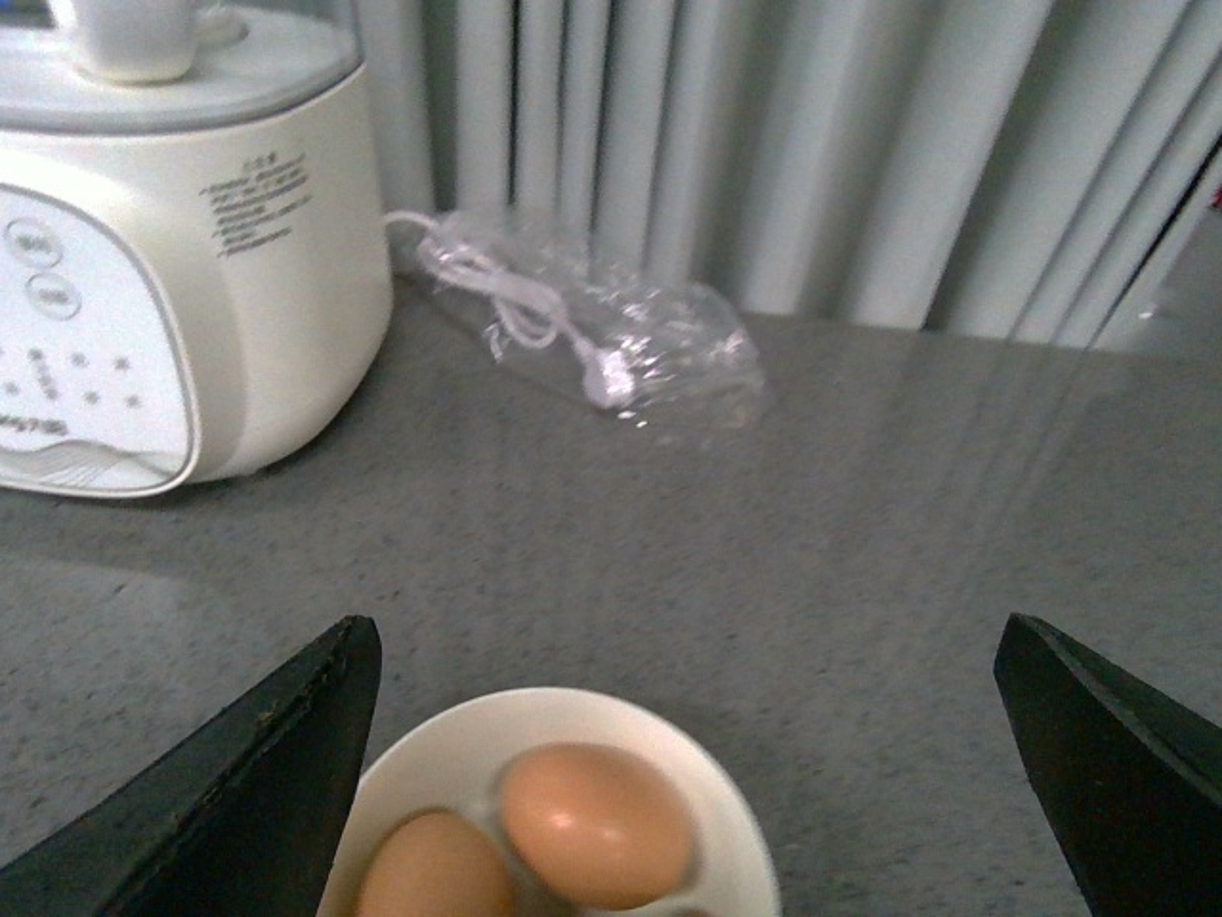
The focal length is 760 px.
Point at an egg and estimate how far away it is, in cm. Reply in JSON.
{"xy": [596, 820], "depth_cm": 21.1}
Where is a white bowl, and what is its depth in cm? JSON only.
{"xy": [447, 763], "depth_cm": 22.1}
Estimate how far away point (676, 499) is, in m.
0.390
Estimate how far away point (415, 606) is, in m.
0.315
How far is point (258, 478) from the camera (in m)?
0.366
